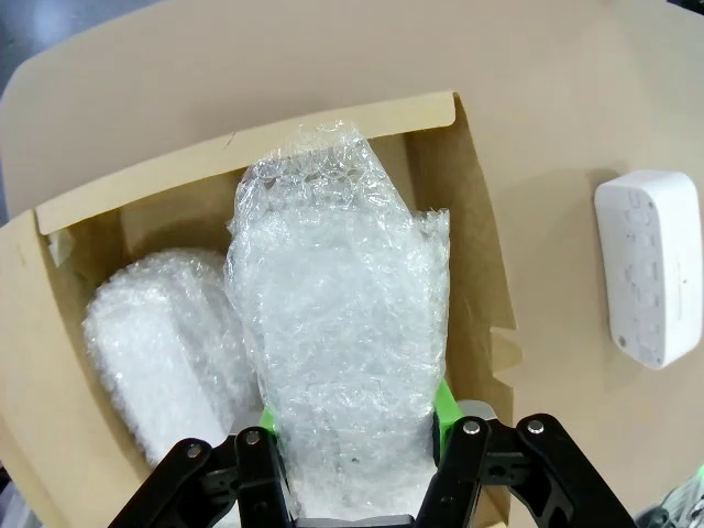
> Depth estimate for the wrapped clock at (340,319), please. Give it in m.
0.104
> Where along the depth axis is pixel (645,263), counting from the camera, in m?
0.215
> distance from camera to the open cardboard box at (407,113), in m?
0.137
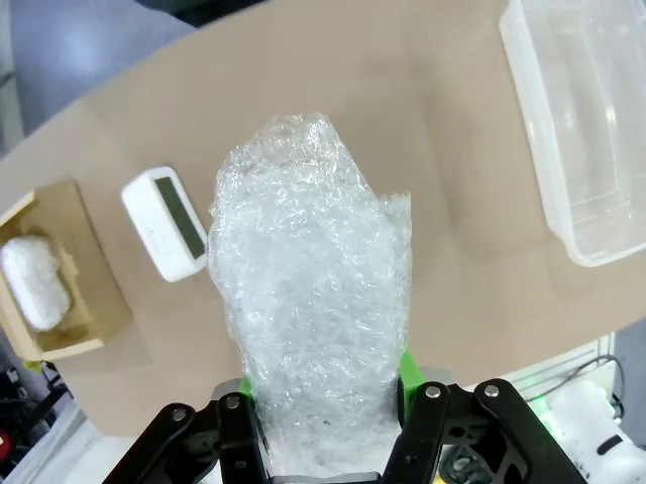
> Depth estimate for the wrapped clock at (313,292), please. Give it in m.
0.098
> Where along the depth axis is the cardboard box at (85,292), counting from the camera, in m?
0.437
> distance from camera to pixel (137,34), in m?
1.220
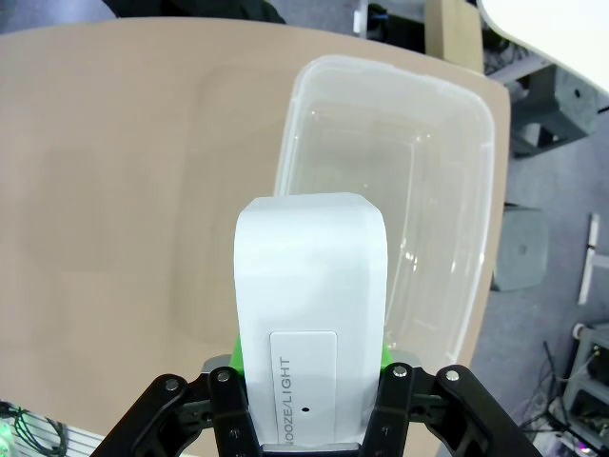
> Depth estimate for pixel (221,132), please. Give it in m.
0.380
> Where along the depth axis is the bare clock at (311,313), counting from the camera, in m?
0.097
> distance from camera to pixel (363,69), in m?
0.294
